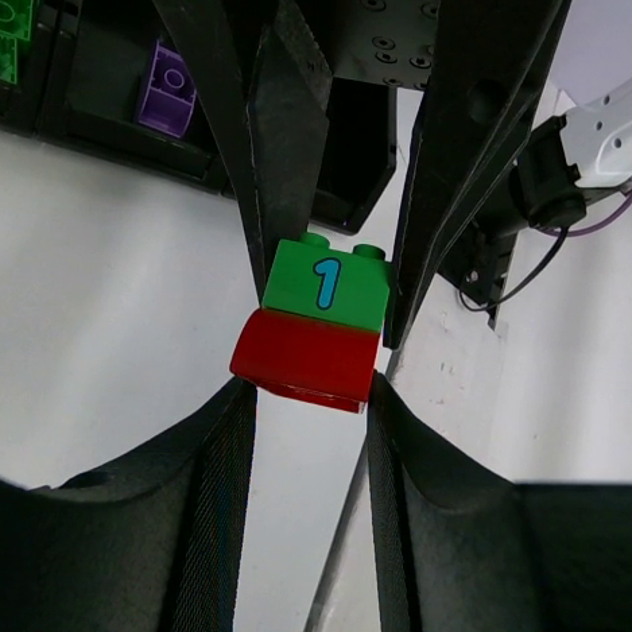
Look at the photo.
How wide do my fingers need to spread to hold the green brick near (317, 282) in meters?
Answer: 0.019
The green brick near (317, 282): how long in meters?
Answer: 0.030
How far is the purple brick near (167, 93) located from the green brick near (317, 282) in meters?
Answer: 0.276
